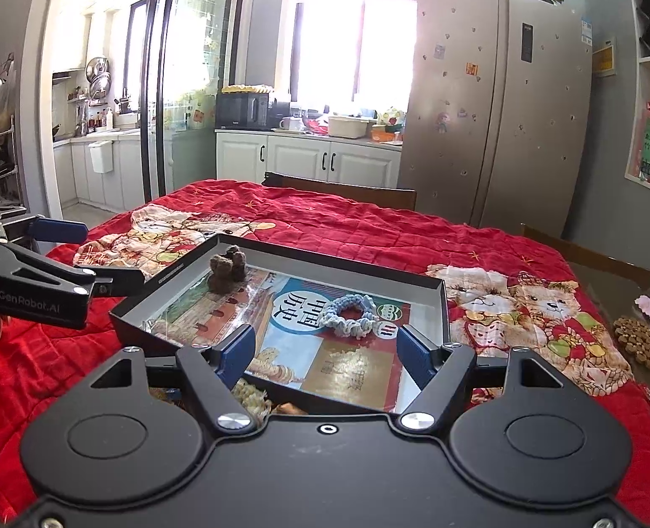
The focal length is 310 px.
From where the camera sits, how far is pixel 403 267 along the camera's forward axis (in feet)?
1.54

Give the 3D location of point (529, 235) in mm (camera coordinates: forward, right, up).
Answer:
(661, 508, 67)

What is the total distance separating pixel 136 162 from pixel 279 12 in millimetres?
1680

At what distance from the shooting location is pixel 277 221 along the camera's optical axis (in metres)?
0.60

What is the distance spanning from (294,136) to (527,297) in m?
1.77

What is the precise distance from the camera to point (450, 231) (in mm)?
622

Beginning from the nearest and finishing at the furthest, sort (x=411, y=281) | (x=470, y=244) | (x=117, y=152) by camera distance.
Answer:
1. (x=411, y=281)
2. (x=470, y=244)
3. (x=117, y=152)

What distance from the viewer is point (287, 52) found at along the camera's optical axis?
2.03 m

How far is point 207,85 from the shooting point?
6.465 feet

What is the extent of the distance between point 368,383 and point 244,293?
0.18 metres

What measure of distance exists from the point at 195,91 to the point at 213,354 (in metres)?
2.39

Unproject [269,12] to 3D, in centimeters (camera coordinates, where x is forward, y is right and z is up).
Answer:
(185.8, -44.3, 198.0)

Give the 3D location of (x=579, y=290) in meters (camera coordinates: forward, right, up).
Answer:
(0.406, 0.436, -0.050)

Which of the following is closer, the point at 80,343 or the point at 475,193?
the point at 80,343

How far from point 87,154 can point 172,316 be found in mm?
3314

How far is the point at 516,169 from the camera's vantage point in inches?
47.60

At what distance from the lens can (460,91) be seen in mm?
1158

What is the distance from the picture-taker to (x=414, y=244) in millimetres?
550

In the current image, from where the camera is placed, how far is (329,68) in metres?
2.04

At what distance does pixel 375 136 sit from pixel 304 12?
4.128ft

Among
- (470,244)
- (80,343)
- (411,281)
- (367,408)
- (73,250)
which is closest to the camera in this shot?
(367,408)

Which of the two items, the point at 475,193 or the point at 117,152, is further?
the point at 117,152

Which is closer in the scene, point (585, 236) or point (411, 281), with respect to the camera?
point (411, 281)
